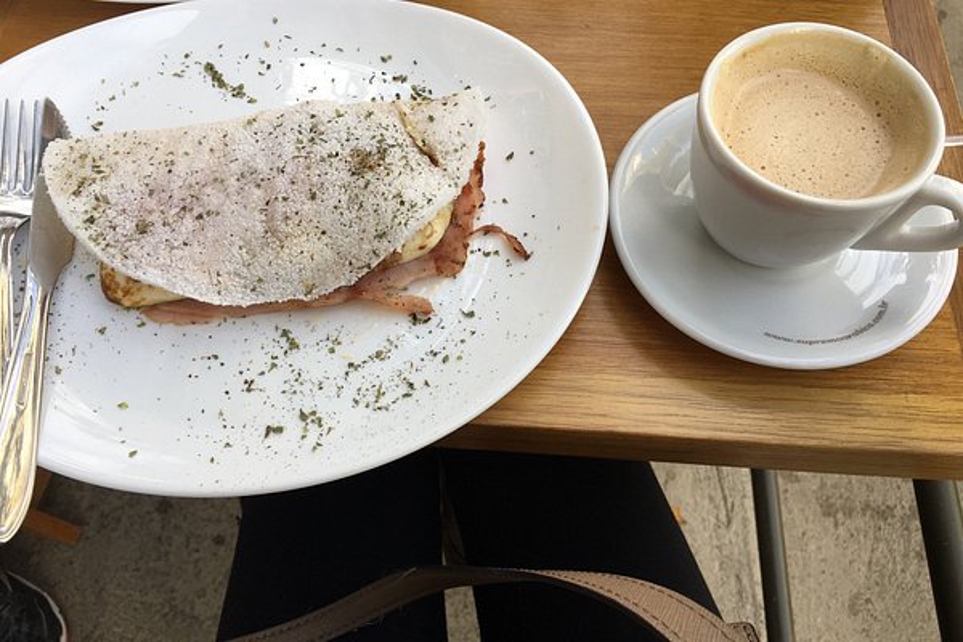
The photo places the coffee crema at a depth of 48.5 cm.
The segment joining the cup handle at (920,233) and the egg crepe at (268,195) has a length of 25.5 cm.
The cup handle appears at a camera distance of 46.4 cm.
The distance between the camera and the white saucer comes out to 48.9 cm.
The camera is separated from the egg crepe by 50.2 cm.
